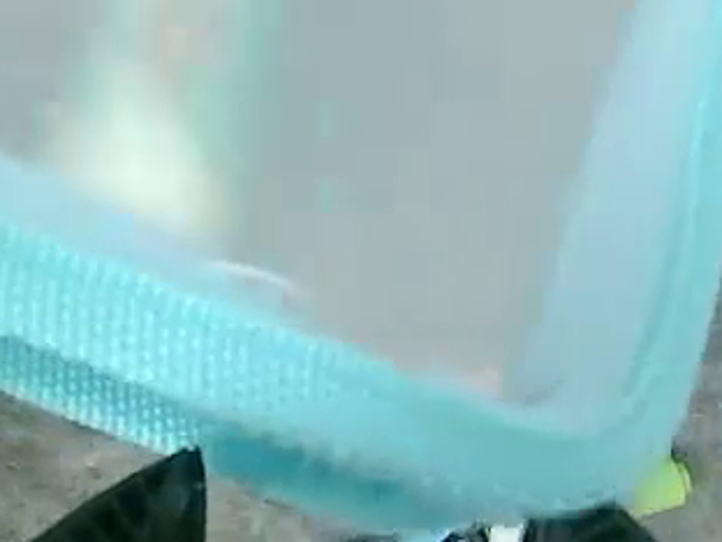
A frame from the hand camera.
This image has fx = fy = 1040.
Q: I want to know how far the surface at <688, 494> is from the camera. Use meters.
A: 0.240 meters
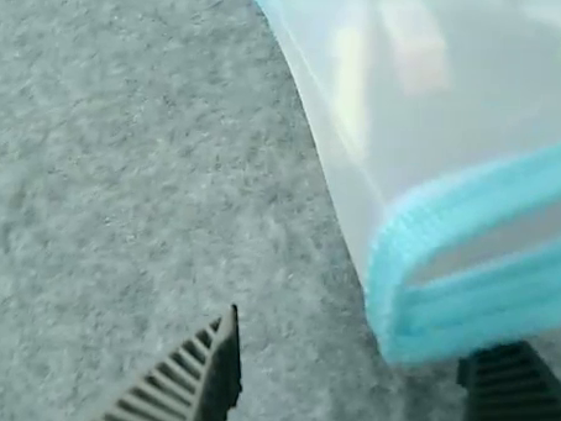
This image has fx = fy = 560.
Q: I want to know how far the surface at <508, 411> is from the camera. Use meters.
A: 0.091 meters
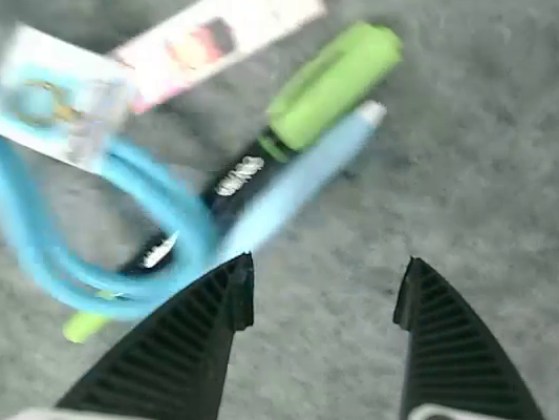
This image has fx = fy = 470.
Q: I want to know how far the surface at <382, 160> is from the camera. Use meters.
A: 0.143 meters
